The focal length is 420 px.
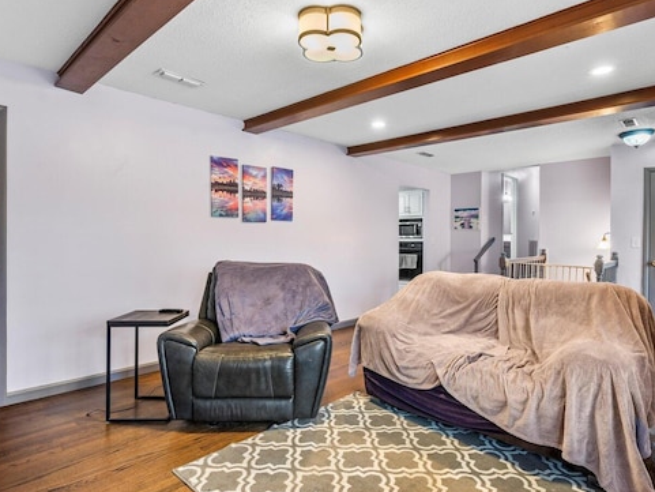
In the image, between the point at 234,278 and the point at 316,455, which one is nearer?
the point at 316,455

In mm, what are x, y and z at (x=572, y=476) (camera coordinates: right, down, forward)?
(1220, 1143, 2038)

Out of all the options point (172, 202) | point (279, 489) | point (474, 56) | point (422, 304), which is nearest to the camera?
point (279, 489)

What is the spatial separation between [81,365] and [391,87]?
315 cm

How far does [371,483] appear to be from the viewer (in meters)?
2.03

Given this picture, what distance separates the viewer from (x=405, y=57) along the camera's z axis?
270 centimetres

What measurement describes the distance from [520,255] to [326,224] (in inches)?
201

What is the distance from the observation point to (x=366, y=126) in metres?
4.40

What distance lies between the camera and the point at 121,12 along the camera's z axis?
2.16 metres

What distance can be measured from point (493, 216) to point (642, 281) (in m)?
2.87

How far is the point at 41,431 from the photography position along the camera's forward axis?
2663mm

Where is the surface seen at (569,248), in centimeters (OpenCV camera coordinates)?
(370, 4, 621)

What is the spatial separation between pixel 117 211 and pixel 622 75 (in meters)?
3.96

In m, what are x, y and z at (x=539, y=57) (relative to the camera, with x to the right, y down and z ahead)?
(1.37, -1.21, 2.61)

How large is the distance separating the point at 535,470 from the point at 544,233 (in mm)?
5169

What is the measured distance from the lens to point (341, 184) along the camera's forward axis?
5.39 metres

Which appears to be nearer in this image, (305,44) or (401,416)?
(305,44)

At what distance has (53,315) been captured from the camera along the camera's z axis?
3.25 metres

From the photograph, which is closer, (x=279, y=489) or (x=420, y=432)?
(x=279, y=489)

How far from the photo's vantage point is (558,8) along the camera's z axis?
2041 millimetres

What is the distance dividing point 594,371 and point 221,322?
2308 millimetres

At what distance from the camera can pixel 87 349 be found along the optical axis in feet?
11.2

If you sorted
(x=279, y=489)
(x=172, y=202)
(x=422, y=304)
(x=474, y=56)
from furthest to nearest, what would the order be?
(x=172, y=202) > (x=422, y=304) > (x=474, y=56) > (x=279, y=489)
